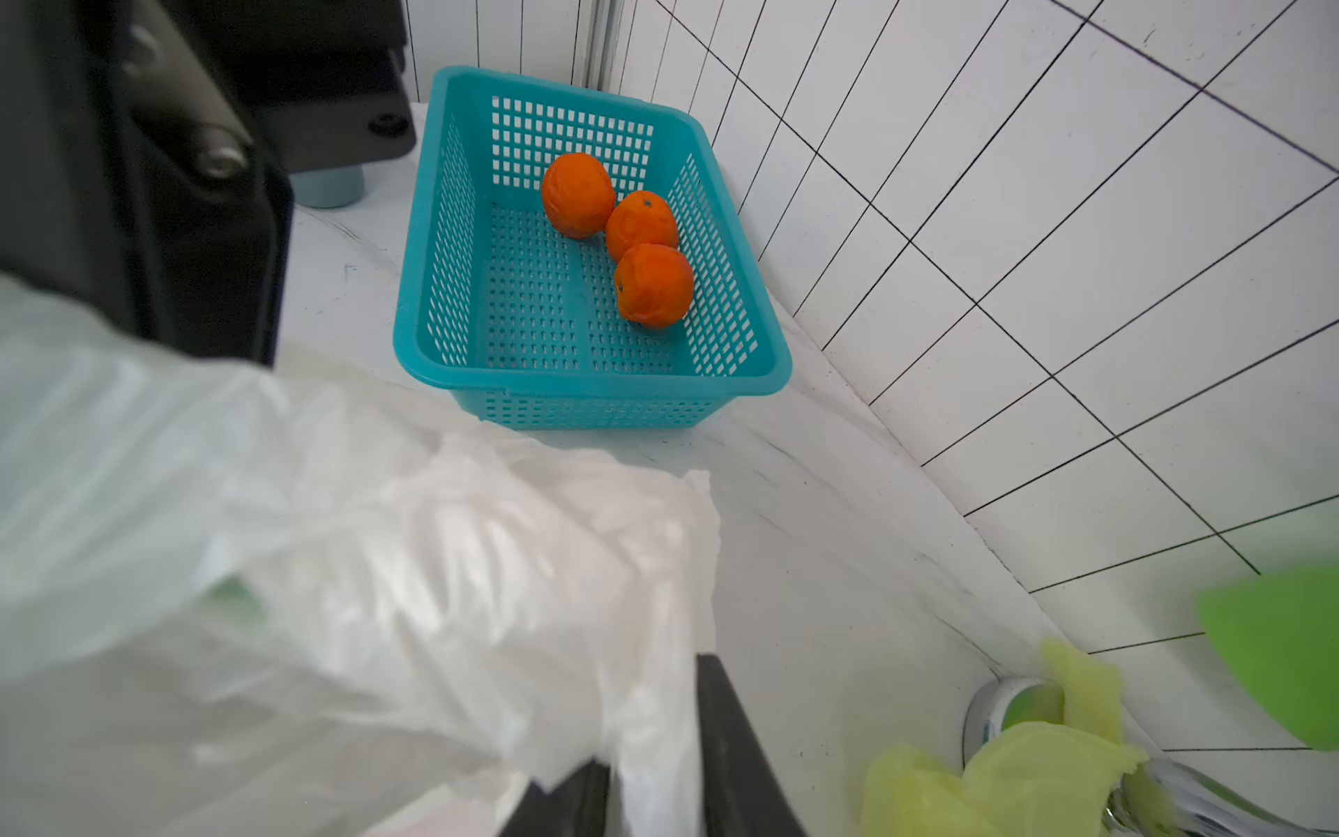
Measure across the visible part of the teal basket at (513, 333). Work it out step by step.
Real size ≈ 26.2 cm
Edge pixels: (409, 234), (764, 288)
Apparent size = √((764 − 409)² + (288 − 234)²) = 359 px
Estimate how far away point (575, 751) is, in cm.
6.2
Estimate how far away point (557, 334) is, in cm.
43.6
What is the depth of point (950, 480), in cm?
45.7
